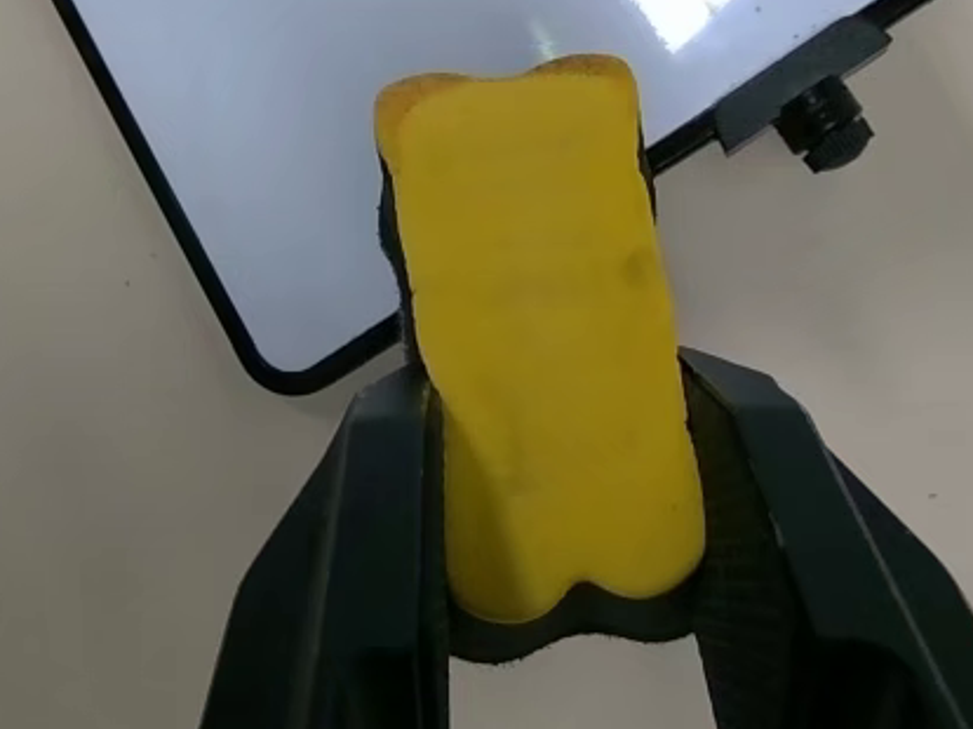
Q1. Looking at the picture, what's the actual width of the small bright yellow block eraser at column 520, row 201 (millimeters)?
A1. 24 millimeters.

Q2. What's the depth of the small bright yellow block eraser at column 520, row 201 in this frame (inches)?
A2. 3.7 inches.

